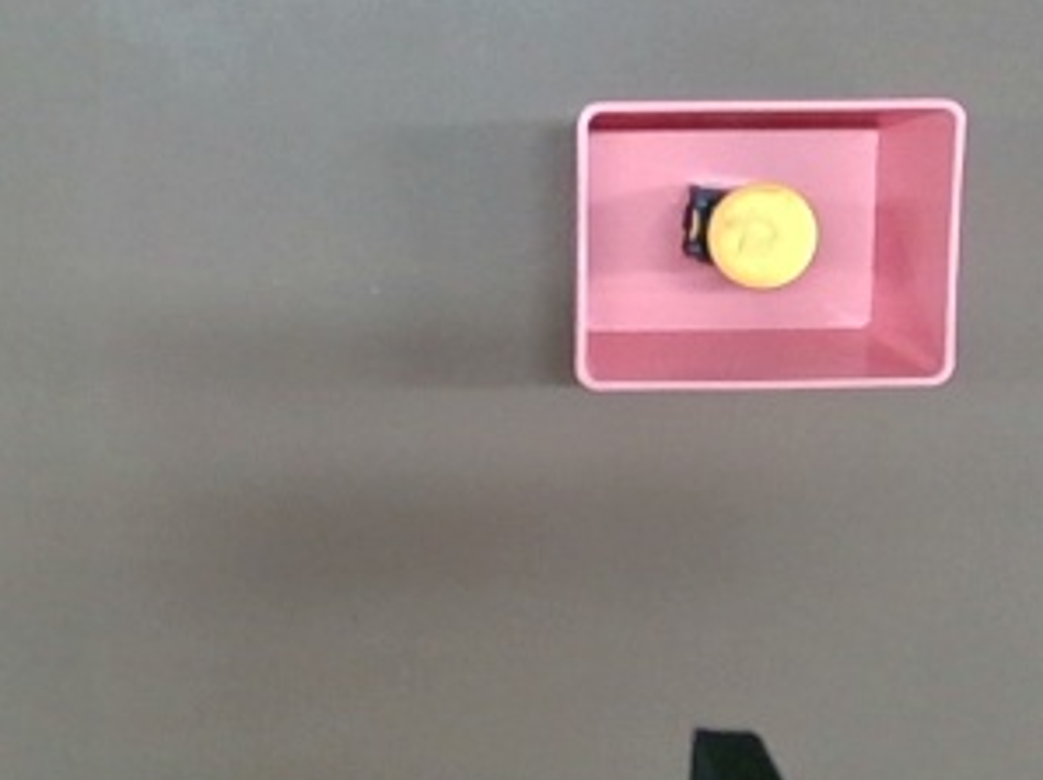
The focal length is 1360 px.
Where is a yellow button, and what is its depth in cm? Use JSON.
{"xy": [761, 232], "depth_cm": 49.6}
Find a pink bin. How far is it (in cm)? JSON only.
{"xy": [862, 320], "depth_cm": 58.3}
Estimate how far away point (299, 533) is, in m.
0.597
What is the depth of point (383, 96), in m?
0.571
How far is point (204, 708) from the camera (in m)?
0.608
